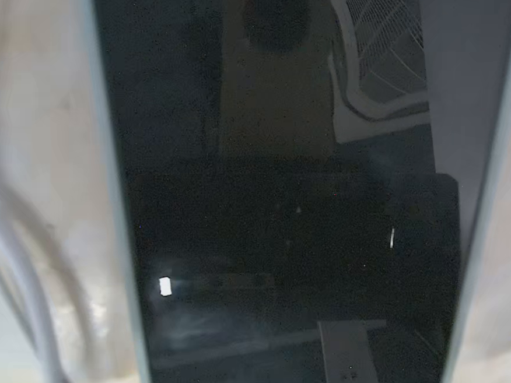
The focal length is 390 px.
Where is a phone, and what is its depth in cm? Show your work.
Pixel: (263, 206)
Edges: (110, 186), (492, 186)
Size in the image = 492 - 110 = 382 px
Physical size ≈ 8.2 cm
Depth = focal length · physical size / size in the image = 390 · 8.2 / 382 = 8.4 cm
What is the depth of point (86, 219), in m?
0.086
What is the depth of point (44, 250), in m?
0.089
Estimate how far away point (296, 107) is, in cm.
7.6
